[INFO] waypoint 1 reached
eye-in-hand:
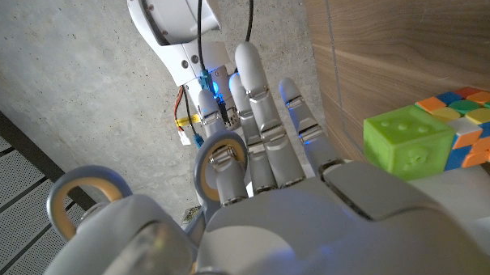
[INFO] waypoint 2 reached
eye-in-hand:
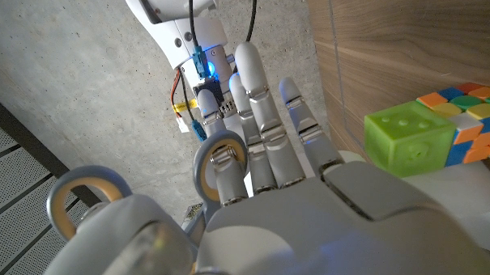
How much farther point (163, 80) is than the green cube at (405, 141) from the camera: 647 mm.
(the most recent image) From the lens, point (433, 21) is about 234 mm away.
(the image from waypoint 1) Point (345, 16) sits 428 mm from the camera.
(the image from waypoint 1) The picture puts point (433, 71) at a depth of 247 mm.
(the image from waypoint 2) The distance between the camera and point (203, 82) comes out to 183 mm.
